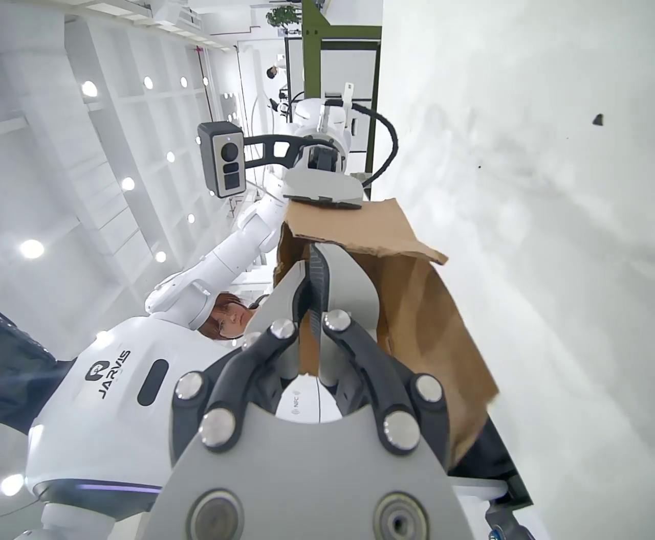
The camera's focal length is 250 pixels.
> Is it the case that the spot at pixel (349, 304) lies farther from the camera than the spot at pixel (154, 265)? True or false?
false
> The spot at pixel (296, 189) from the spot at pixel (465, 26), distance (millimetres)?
285
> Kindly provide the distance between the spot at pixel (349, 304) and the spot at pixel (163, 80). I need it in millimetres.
6368
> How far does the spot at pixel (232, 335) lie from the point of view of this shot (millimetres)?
803
